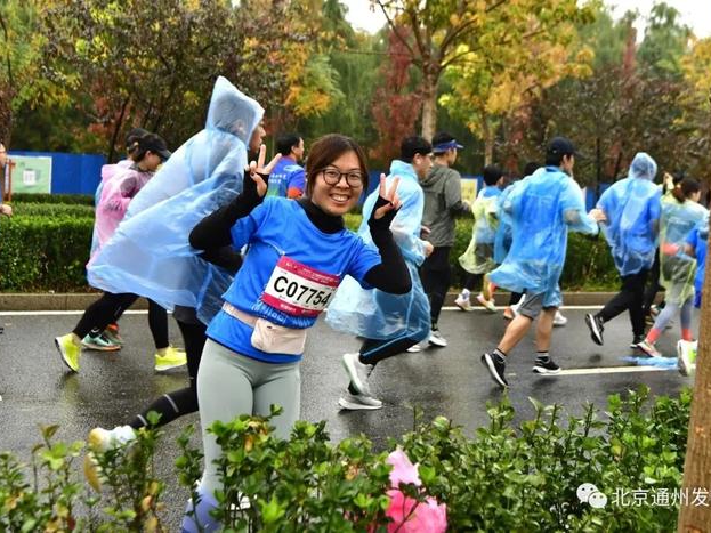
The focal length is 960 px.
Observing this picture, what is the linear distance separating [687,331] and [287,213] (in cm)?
656

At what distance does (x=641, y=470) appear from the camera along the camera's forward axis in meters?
3.31

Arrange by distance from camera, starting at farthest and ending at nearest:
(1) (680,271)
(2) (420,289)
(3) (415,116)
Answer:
(3) (415,116), (1) (680,271), (2) (420,289)

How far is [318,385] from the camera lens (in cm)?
704

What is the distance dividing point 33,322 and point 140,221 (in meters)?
4.93

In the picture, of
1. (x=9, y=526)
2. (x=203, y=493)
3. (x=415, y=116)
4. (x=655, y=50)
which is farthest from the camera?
(x=655, y=50)

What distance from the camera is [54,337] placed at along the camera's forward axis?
8.16m

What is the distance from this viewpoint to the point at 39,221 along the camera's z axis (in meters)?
10.1

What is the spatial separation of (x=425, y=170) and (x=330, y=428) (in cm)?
248

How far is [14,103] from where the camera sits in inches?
868

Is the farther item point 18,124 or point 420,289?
point 18,124

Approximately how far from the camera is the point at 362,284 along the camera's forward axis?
12.5ft

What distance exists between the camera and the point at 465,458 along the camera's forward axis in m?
3.05

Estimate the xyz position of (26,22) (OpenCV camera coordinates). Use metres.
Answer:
(-7.86, -5.84, 22.93)

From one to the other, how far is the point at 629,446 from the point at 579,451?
0.17 m

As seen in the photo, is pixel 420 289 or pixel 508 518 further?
pixel 420 289

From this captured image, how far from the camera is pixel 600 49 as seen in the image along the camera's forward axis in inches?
1461

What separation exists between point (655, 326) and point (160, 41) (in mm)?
7986

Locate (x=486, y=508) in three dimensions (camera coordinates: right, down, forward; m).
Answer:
(0.39, 0.72, 2.85)

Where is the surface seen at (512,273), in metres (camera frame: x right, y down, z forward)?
(1.22, 0.05, 7.43)

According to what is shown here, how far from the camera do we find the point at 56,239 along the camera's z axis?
33.0 ft

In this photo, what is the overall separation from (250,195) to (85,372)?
4.07 m
